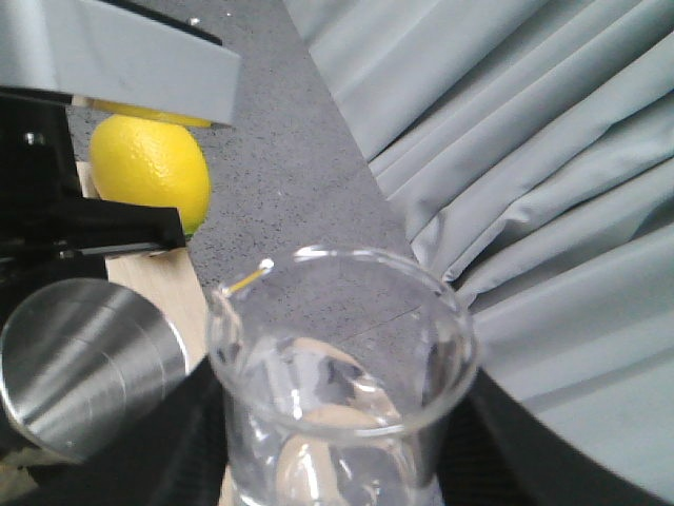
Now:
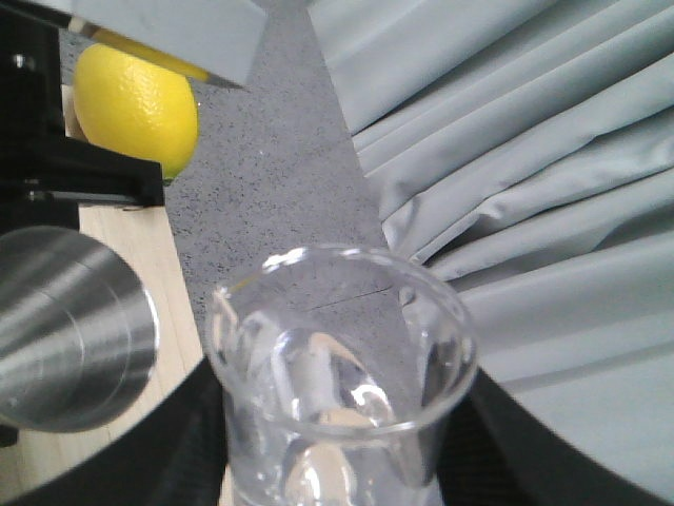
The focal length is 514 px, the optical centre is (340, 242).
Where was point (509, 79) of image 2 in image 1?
[514, 82]
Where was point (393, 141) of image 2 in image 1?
[409, 161]
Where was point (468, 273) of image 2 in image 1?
[505, 281]
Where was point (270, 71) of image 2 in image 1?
[279, 114]
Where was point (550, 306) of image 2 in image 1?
[596, 303]
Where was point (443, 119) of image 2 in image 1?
[455, 132]
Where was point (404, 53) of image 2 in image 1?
[407, 74]
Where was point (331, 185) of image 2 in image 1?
[353, 213]
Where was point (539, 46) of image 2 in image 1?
[539, 45]
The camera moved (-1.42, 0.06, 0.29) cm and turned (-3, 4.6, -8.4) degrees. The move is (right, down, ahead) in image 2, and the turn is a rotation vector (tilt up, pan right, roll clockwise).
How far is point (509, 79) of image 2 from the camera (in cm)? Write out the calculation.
In image 1: (514, 82)
Lens distortion: small
With the camera's turn undone = (514, 82) rotated by (3, -4.6, 8.4) degrees = (495, 81)
Parallax in x = 495 - 509 = -14 px
Pixels from centre = 495 - 340 = 155 px
Depth = (focal length * move right - pixels from centre * move ahead) / parallax = (514 * (-1.42) - 155 * 0.29) / (-14) = (-729.88 - 44.95) / (-14) = -774.83 / (-14) = 55.3 cm
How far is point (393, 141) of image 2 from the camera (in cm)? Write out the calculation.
In image 1: (409, 161)
Lens distortion: small
With the camera's turn undone = (409, 161) rotated by (3, -4.6, 8.4) degrees = (381, 142)
Parallax in x = 381 - 393 = -12 px
Pixels from centre = 381 - 340 = 41 px
Depth = (focal length * move right - pixels from centre * move ahead) / parallax = (514 * (-1.42) - 41 * 0.29) / (-12) = (-729.88 - 11.89) / (-12) = -741.77 / (-12) = 61.8 cm
